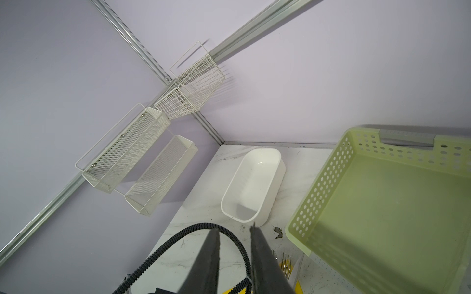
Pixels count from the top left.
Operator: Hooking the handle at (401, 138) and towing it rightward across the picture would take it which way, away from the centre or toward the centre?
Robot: Away from the centre
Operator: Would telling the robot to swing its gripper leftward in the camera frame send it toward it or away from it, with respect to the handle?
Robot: Away from it
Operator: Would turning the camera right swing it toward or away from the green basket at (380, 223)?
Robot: Toward
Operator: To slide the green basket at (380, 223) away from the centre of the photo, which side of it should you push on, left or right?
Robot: Left
